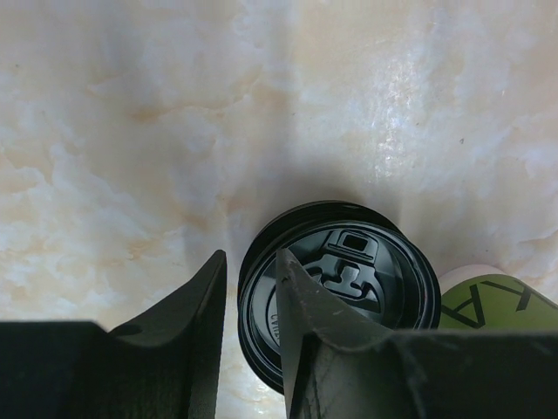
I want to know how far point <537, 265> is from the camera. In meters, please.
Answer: About 0.238 meters
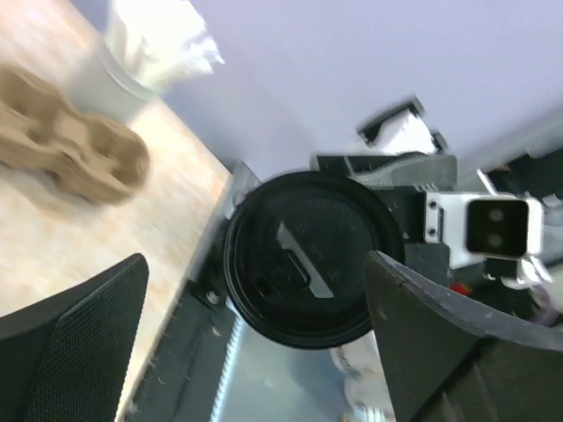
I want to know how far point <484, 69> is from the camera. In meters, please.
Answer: About 0.739 meters
